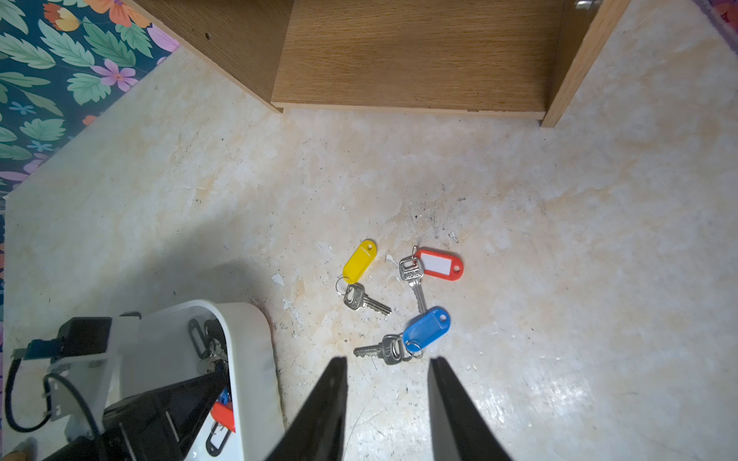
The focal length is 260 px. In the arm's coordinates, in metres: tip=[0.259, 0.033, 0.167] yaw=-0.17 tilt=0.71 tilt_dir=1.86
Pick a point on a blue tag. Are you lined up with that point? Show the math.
Blue tag: pixel (429, 329)
Where the gripper would land if it went straight down: (437, 312)
Offset right in the image ≈ -0.009 m
Offset up in the image ≈ -0.015 m
Image right, in the arm's axes = (cos(yaw), sin(yaw)) = (cos(-0.17), sin(-0.17)) = (0.986, -0.169)
Image up, in the arm's axes = (-sin(yaw), cos(yaw)) = (0.169, 0.986)
Move = offset right × image right + offset up × image up = -0.009 × (0.986, -0.169) + (-0.015) × (0.169, 0.986) = (-0.011, -0.013) m
New position = tip + move = (0.259, 0.033) + (-0.011, -0.013) = (0.248, 0.020) m
Length of the move = √((-0.011)² + (-0.013)²) = 0.017 m
Lined up (within 0.02 m)? 0.017 < 0.02, so yes
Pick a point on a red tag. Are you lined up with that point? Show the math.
Red tag: pixel (444, 266)
Where the gripper would land if it went straight down: (437, 312)
Offset right in the image ≈ 0.008 m
Offset up in the image ≈ 0.039 m
Image right, in the arm's axes = (cos(yaw), sin(yaw)) = (cos(-0.17), sin(-0.17)) = (0.986, -0.169)
Image up, in the arm's axes = (-sin(yaw), cos(yaw)) = (0.169, 0.986)
Move = offset right × image right + offset up × image up = 0.008 × (0.986, -0.169) + 0.039 × (0.169, 0.986) = (0.014, 0.037) m
New position = tip + move = (0.259, 0.033) + (0.014, 0.037) = (0.273, 0.070) m
Length of the move = √(0.014² + 0.037²) = 0.040 m
Lined up (within 0.02 m)? 0.040 ≥ 0.02, so no
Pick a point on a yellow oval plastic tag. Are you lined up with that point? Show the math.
Yellow oval plastic tag: pixel (365, 253)
Where the gripper would land if it went straight down: (437, 312)
Offset right in the image ≈ -0.074 m
Offset up in the image ≈ 0.051 m
Image right, in the arm's axes = (cos(yaw), sin(yaw)) = (cos(-0.17), sin(-0.17)) = (0.986, -0.169)
Image up, in the arm's axes = (-sin(yaw), cos(yaw)) = (0.169, 0.986)
Move = offset right × image right + offset up × image up = -0.074 × (0.986, -0.169) + 0.051 × (0.169, 0.986) = (-0.064, 0.063) m
New position = tip + move = (0.259, 0.033) + (-0.064, 0.063) = (0.195, 0.096) m
Length of the move = √((-0.064)² + 0.063²) = 0.090 m
Lined up (within 0.02 m)? 0.090 ≥ 0.02, so no
